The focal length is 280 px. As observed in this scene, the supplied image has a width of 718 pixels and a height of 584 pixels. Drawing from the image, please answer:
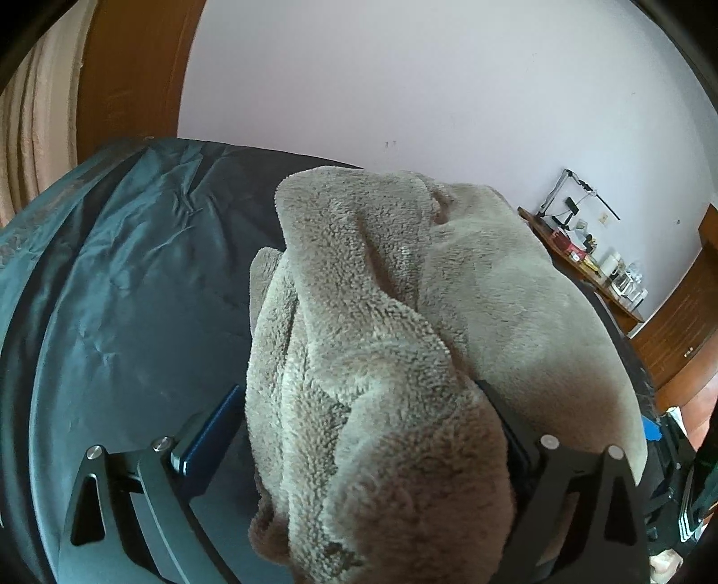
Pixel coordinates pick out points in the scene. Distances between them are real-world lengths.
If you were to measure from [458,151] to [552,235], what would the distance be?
2.570 ft

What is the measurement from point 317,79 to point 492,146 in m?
1.035

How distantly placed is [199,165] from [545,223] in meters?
1.966

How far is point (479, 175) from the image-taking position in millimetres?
1385

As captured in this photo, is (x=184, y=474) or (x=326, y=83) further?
(x=326, y=83)

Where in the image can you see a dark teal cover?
(126, 292)

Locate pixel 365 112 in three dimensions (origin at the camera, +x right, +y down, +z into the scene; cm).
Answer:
(8.9, -103.7, 118.9)

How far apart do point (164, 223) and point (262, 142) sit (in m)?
1.452

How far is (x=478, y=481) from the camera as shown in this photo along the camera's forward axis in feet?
0.184

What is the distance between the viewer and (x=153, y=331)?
0.445 ft

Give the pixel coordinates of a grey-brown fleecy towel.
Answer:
(381, 314)

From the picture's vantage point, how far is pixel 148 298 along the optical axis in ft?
0.485

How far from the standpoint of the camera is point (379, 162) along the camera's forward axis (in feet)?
4.575

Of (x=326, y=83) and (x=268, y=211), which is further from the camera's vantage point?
(x=326, y=83)

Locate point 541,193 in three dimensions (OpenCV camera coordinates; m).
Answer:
(1.269, -0.770, 1.384)

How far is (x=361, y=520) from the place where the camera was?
0.052 metres

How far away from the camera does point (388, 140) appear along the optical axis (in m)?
1.296

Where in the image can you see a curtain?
(26, 134)

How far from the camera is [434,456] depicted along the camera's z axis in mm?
62
